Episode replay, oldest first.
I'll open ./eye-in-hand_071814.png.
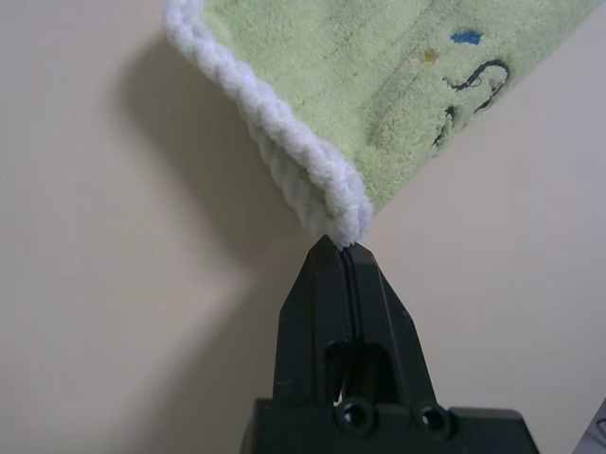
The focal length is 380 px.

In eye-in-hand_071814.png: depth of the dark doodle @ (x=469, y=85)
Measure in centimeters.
12.0 centimeters or so.
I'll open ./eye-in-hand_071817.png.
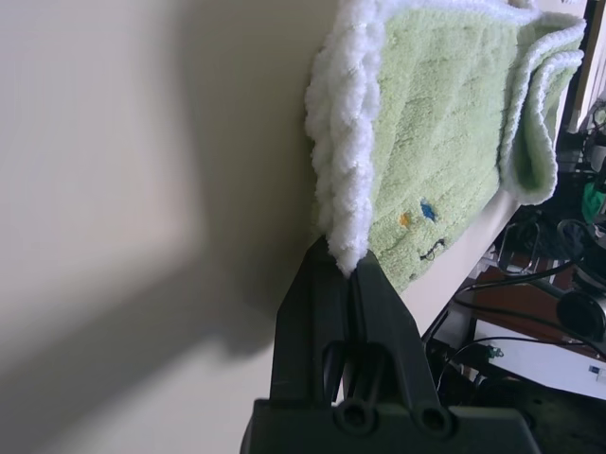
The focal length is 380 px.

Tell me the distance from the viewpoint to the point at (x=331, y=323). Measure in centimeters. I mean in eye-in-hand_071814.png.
Close to 8.2 centimeters.
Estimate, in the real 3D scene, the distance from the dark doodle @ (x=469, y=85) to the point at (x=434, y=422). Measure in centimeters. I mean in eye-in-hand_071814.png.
~10.3 centimeters
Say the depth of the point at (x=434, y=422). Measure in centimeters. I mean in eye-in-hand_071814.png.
The depth is 6.0 centimeters.
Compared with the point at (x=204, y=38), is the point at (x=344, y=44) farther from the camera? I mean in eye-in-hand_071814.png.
Yes.
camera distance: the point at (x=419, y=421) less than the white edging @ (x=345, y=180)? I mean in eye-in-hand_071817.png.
Yes.
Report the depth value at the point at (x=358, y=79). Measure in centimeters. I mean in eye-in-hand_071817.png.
Close to 9.4 centimeters.
